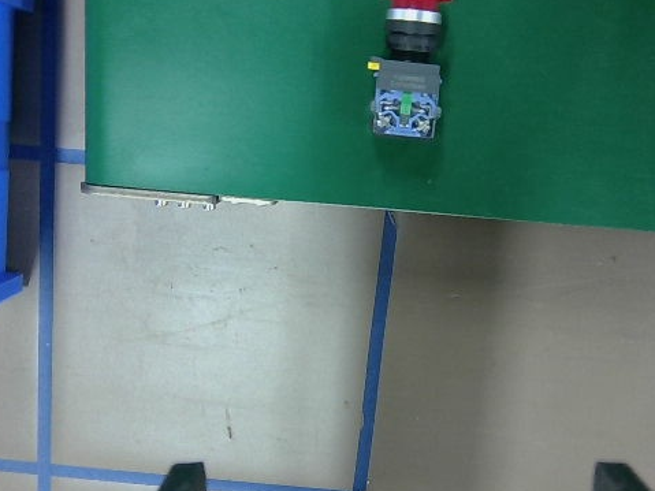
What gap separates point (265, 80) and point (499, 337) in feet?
0.810

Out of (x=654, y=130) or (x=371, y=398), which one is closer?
(x=654, y=130)

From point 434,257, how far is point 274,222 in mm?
116

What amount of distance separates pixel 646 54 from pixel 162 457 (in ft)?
1.408

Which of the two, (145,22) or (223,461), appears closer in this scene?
(145,22)

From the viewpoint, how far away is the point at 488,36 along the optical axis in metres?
0.354

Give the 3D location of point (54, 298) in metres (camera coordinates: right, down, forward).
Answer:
(-0.196, 0.038, 0.465)

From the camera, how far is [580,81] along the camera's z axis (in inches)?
14.01

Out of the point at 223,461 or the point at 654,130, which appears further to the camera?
the point at 223,461

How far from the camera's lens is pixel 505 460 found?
47.7cm

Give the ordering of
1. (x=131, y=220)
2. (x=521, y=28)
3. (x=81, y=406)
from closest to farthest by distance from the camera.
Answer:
1. (x=521, y=28)
2. (x=131, y=220)
3. (x=81, y=406)

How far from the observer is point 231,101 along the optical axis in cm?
36.6

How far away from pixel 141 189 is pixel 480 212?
199 millimetres

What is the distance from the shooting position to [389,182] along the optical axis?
0.369 metres

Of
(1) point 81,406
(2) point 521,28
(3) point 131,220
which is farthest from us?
(1) point 81,406

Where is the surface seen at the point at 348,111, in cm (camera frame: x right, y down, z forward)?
(1.2, -7.7, 36.4)

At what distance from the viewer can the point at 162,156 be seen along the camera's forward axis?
37.2 cm

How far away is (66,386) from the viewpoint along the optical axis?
18.82 inches

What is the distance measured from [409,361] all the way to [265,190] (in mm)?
178

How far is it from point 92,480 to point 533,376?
13.51 inches

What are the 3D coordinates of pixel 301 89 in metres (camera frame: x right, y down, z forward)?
(-0.015, -0.089, 0.363)

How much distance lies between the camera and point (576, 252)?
0.444m

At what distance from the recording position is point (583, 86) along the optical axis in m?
0.357
